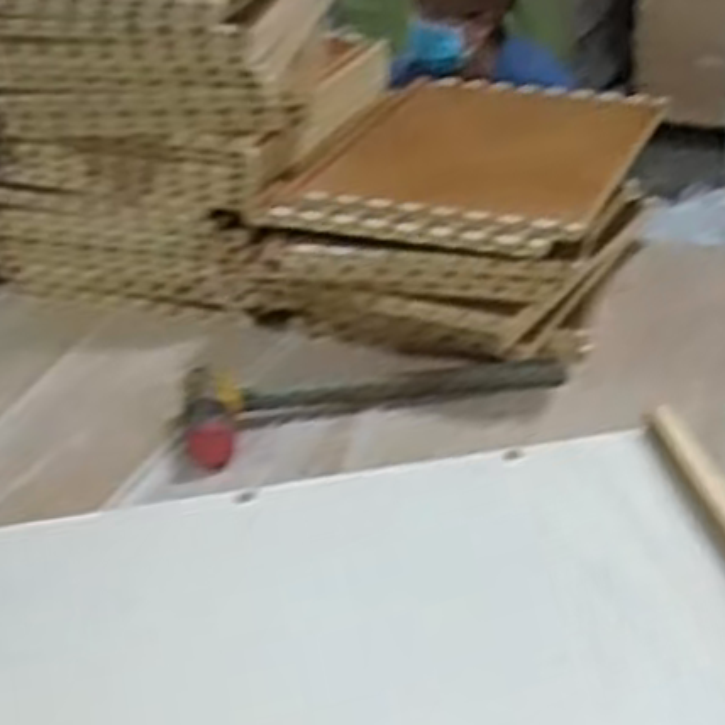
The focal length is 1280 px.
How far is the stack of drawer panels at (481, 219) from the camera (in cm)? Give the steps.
Edge pixels: (247, 219), (639, 219)
True size parallel to the image plane ≈ 37.5 cm
Apparent size = 639 - 247 = 392 px
Distance = focal length * true size / apparent size = 1280 * 37.5 / 392 = 122.4 cm
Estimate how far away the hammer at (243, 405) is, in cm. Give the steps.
Edge pixels: (183, 384), (568, 376)
True size parallel to the image plane ≈ 32.9 cm
Apparent size = sqrt((568 - 183)^2 + (384 - 376)^2) = 385 px
Distance = focal length * true size / apparent size = 1280 * 32.9 / 385 = 109.4 cm
